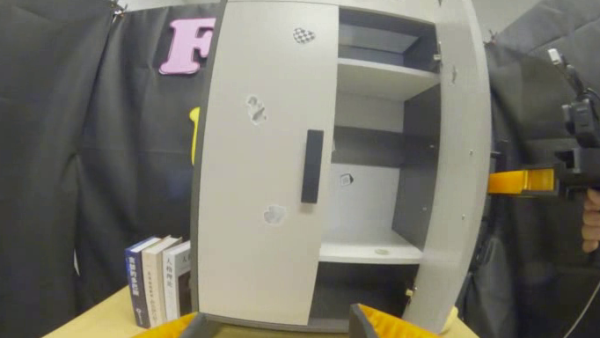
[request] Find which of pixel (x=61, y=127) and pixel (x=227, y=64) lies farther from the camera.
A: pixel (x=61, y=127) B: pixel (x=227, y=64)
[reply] A
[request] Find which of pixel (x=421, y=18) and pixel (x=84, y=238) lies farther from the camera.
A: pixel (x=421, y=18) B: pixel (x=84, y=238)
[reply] B
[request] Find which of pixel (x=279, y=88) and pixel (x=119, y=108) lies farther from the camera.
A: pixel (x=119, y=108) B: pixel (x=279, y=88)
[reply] A
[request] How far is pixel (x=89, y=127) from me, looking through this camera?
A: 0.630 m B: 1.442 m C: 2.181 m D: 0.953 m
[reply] D
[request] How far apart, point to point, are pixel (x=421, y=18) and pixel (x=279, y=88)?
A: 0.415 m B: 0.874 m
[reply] A
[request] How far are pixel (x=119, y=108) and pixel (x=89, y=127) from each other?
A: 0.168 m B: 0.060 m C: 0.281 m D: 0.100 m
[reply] A
